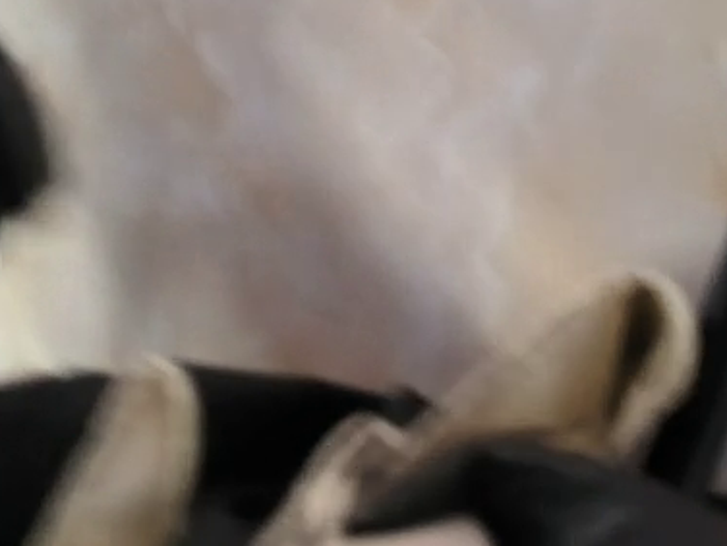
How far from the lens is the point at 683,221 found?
5.93 inches

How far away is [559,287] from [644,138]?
0.028 meters

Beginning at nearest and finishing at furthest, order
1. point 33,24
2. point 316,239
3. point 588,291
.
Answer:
point 588,291, point 316,239, point 33,24

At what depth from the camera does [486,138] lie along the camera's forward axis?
175 mm

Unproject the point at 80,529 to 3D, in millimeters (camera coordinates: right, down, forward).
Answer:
(-34, 31, 116)

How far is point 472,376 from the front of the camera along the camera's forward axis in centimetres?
16.6

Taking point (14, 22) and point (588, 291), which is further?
point (14, 22)

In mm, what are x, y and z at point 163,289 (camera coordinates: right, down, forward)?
(-43, 4, 212)

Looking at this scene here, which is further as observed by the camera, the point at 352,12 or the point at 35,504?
the point at 352,12

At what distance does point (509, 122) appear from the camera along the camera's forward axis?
0.173m

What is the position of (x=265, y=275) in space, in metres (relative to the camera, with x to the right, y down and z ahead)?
(-0.019, 0.001, 0.197)

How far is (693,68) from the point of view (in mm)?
155

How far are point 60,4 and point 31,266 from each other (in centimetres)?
7.6

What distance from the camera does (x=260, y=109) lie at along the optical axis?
0.209m

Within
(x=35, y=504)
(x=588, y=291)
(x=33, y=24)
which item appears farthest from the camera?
(x=33, y=24)

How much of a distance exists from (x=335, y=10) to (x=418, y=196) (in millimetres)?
50

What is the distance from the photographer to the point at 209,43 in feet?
0.732

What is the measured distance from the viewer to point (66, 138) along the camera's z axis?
0.246m

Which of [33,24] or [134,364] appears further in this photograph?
[33,24]

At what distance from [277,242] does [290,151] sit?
0.019 m

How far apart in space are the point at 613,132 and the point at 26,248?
0.502 ft

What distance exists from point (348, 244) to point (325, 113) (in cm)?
3.0

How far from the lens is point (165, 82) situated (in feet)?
0.752
